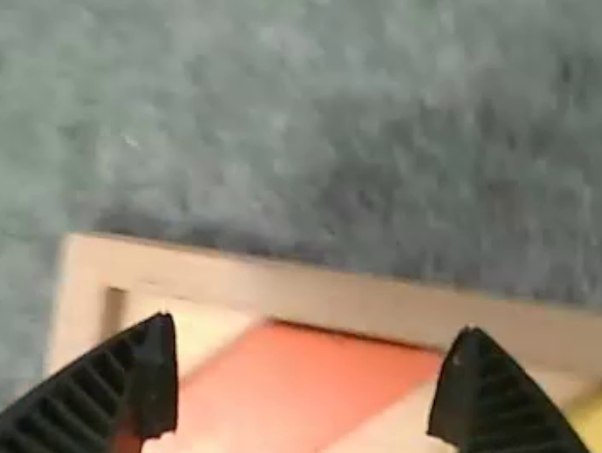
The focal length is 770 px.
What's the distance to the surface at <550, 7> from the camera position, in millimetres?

158 millimetres.

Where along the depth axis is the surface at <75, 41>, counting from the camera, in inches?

7.2 inches.

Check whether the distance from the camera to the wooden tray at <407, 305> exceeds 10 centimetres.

Yes.

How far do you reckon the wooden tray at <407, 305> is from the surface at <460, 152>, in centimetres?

3.3 centimetres.

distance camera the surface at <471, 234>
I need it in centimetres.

16.3 centimetres.

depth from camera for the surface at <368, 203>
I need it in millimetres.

168 millimetres.

